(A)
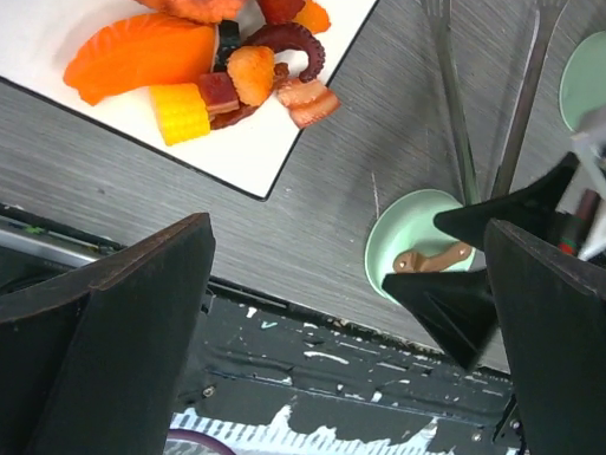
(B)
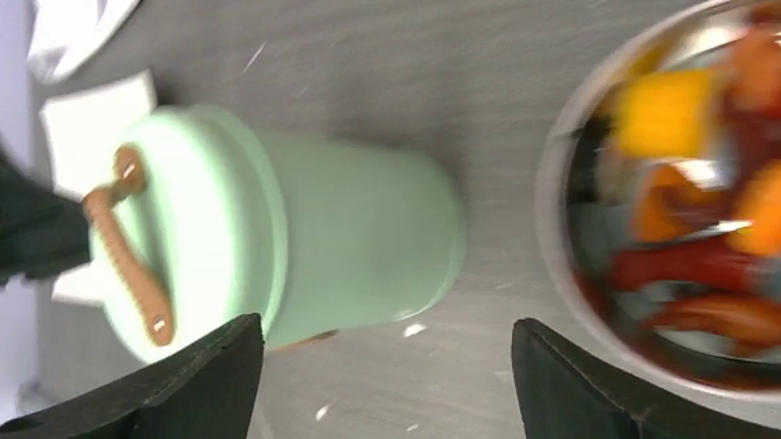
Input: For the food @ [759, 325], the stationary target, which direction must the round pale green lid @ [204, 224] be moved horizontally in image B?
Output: right
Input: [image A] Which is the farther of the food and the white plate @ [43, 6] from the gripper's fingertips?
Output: white plate
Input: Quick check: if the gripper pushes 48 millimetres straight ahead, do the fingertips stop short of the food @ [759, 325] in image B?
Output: nope
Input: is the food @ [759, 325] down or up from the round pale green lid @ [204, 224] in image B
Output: down
